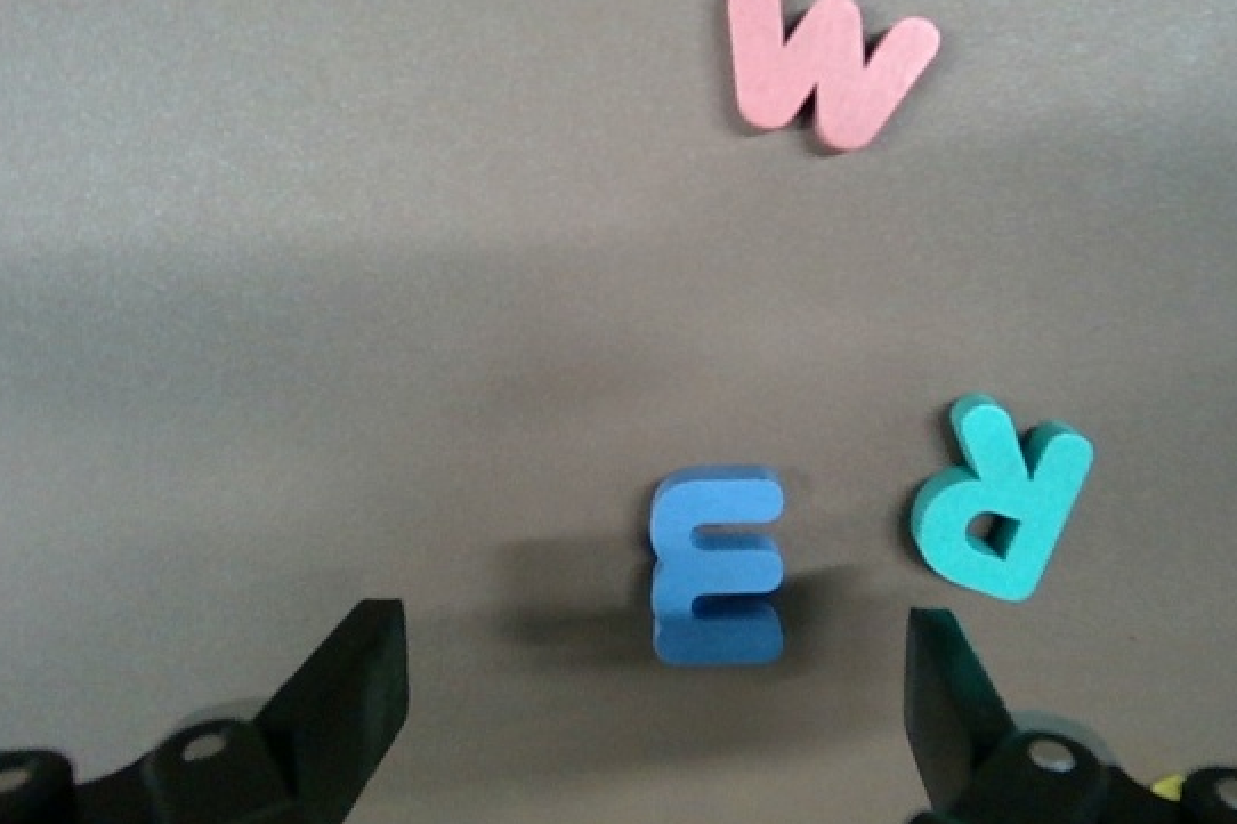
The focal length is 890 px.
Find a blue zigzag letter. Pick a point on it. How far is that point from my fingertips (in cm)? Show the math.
Where the fingertips would meet: at (656, 652), depth ≈ 16.4 cm
Blue zigzag letter: at (713, 580), depth ≈ 16.2 cm
Forward = object depth - fingertip depth = 16.2 - 16.4 = -0.2 cm
Right of the fingertips ≈ 1.0 cm
Down from the fingertips ≈ -1.4 cm
Total distance = sqrt(forward^2 + right^2 + down^2) = sqrt((-0.2)^2 + 1.0^2 + (-1.4)^2) = 1.7 cm
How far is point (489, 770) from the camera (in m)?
0.175
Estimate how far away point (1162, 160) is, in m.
0.158
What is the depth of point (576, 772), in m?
0.176
